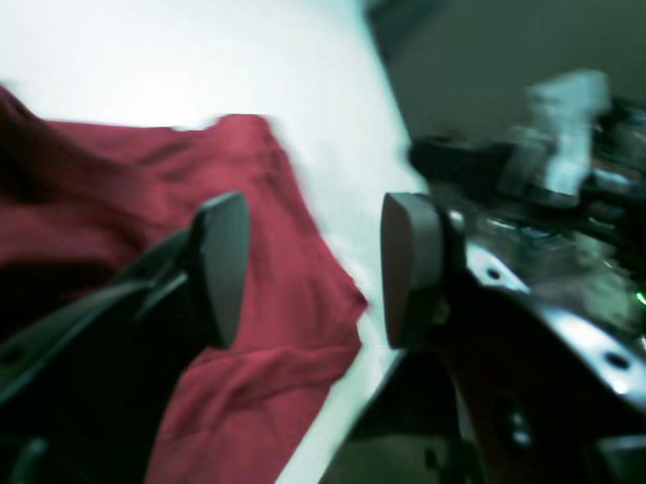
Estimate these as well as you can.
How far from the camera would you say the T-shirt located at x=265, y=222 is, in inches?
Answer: 11.1 in
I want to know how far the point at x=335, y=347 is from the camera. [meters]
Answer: 0.297 m
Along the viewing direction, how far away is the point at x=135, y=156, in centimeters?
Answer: 20.5 cm
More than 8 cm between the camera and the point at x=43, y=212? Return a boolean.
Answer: True
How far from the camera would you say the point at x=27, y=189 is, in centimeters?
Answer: 15.6 cm
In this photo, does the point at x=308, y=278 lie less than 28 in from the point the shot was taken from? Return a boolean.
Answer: True
